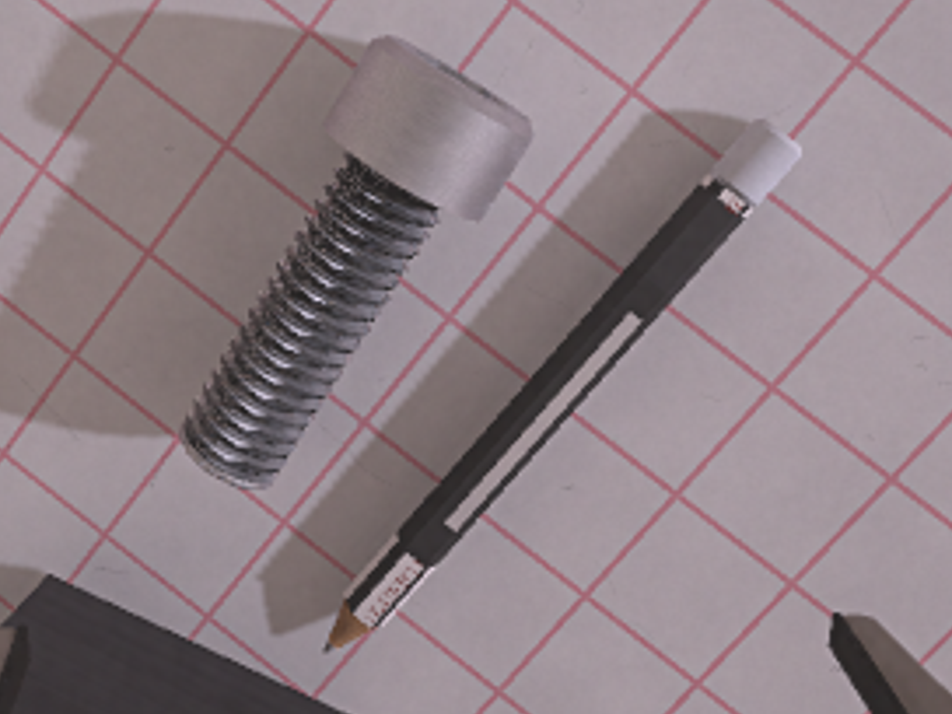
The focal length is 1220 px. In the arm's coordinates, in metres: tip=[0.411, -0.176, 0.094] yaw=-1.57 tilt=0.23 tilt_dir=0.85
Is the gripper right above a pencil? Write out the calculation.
Pencil: pixel (568, 376)
Spot straight below the gripper: (478, 385)
Error right in the picture ≈ 0.016 m
Error up in the picture ≈ 0.005 m
Picture right, in the arm's axes = (cos(yaw), sin(yaw)) = (cos(-1.57), sin(-1.57)) = (0.001, -1.000)
Picture up, in the arm's axes = (-sin(yaw), cos(yaw)) = (1.000, 0.001)
Move = error right × picture right + error up × picture up = 0.016 × (0.001, -1.000) + 0.005 × (1.000, 0.001) = (0.005, -0.016) m
New position = tip + move = (0.411, -0.176) + (0.005, -0.016) = (0.416, -0.192) m
Distance to move = √(0.005² + (-0.016)²) = 0.017 m
Lined up (within 0.02 m)? 0.017 < 0.02, so yes
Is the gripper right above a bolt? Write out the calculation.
Bolt: pixel (351, 250)
Spot straight below the gripper: (478, 385)
Error right in the picture ≈ -0.020 m
Error up in the picture ≈ 0.029 m
Picture right, in the arm's axes = (cos(yaw), sin(yaw)) = (cos(-1.57), sin(-1.57)) = (0.001, -1.000)
Picture up, in the arm's axes = (-sin(yaw), cos(yaw)) = (1.000, 0.001)
Move = error right × picture right + error up × picture up = -0.020 × (0.001, -1.000) + 0.029 × (1.000, 0.001) = (0.029, 0.020) m
New position = tip + move = (0.411, -0.176) + (0.029, 0.020) = (0.440, -0.156) m
Distance to move = √(0.029² + 0.020²) = 0.035 m
Lined up (within 0.02 m)? 0.035 ≥ 0.02, so no
